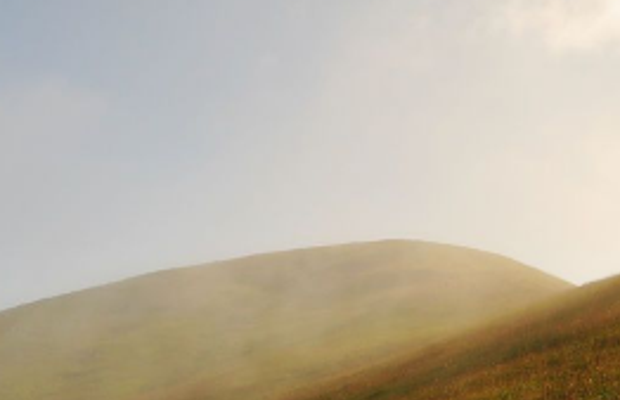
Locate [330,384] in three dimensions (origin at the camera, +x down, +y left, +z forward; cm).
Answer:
(1255, -134, 5153)

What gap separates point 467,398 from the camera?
23.7 meters

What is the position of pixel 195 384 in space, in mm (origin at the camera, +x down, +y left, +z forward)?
(18489, 11425, 75533)

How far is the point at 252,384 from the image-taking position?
2614 inches

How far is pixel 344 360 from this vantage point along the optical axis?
6680cm

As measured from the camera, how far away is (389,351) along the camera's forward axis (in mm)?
66235

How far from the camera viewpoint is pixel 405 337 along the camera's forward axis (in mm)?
72187

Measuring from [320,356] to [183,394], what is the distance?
1344cm

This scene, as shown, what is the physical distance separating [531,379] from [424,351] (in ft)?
91.2

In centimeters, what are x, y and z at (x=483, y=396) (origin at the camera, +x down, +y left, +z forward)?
(591, -517, 2291)

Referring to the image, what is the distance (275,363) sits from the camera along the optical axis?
243 ft

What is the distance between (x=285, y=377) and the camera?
2594 inches

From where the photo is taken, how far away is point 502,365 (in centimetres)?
3092

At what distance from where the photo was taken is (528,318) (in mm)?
47749

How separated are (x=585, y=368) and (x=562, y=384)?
2.46m

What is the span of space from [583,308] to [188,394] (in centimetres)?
4077

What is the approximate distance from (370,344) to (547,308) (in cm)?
2585
